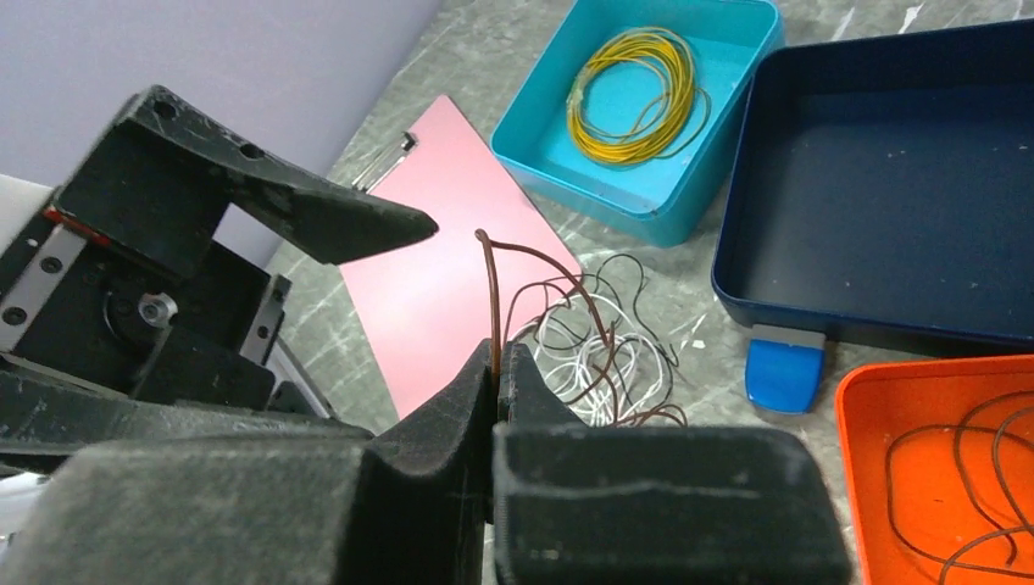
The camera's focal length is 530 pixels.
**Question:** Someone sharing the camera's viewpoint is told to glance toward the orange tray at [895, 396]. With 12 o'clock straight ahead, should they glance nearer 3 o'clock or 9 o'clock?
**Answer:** 3 o'clock

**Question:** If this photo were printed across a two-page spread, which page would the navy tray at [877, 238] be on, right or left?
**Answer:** right

